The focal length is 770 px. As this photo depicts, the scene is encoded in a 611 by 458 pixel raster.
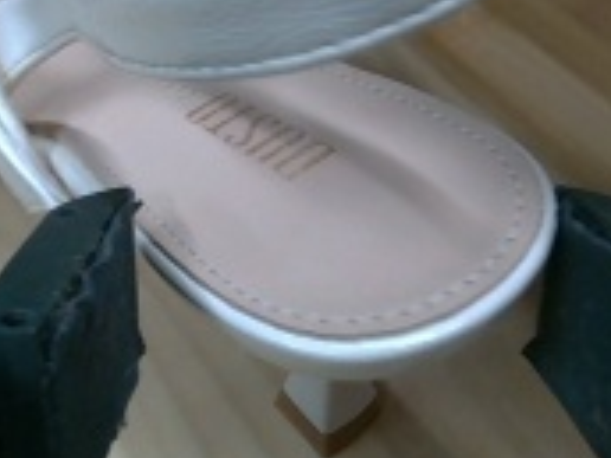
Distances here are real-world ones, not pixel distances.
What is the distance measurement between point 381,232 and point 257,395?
6.7 centimetres

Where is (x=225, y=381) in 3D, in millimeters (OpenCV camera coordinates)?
(-16, 30, 154)

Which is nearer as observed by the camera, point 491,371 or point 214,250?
point 214,250

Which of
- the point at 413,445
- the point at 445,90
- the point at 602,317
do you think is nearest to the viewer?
the point at 602,317

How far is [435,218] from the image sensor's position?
0.097 meters

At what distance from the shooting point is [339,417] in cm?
14.4

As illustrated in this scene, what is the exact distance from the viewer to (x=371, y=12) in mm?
83

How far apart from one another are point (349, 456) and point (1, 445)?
8.7cm

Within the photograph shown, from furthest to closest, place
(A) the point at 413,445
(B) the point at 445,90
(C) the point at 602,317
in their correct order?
(B) the point at 445,90 → (A) the point at 413,445 → (C) the point at 602,317

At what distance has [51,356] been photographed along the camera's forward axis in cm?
7.0

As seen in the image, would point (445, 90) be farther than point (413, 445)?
Yes

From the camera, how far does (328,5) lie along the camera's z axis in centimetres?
8.1

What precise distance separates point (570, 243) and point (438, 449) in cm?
6.7

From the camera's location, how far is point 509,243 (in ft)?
0.303

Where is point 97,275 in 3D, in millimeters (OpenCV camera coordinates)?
(-22, 5, 83)

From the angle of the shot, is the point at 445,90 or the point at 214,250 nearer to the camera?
the point at 214,250

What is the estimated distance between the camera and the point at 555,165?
183mm

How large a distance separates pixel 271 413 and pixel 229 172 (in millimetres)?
58

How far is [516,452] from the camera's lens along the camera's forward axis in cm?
14.7

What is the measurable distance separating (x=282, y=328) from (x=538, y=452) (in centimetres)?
8.1

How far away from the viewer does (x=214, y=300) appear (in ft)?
0.303

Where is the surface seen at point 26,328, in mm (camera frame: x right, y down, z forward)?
(-25, 9, 69)
